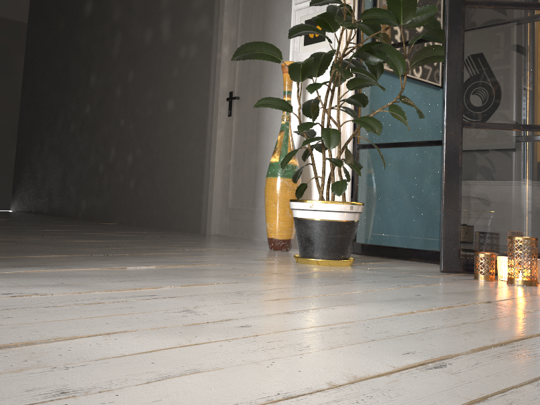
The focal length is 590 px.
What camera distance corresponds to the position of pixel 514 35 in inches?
103

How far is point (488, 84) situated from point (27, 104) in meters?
6.79

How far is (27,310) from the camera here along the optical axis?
136 centimetres

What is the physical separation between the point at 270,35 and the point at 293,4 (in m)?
0.73

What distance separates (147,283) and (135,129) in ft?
13.4

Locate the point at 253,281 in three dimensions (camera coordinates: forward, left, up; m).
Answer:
(2.06, 0.06, -0.27)

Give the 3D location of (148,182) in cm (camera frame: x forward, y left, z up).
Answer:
(548, 112, 18)

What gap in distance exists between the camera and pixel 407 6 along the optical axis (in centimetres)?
276

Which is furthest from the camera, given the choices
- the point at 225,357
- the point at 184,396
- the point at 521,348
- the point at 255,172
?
the point at 255,172

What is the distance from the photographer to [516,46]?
2603mm

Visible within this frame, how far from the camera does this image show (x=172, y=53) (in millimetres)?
5287

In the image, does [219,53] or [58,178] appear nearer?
[219,53]

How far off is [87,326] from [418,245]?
231 centimetres

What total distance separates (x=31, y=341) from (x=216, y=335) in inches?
13.4

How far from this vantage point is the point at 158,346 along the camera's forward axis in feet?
3.60

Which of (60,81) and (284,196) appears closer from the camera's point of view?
(284,196)

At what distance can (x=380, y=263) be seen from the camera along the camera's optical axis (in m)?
3.01

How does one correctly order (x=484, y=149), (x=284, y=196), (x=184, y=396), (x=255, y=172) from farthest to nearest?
(x=255, y=172), (x=284, y=196), (x=484, y=149), (x=184, y=396)

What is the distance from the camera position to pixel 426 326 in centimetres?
143

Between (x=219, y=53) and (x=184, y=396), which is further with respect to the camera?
(x=219, y=53)

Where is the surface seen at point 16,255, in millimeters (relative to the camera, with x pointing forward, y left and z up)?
(2506, 1060, -218)

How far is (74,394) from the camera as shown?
2.68 ft

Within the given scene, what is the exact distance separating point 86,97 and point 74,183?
0.97 m
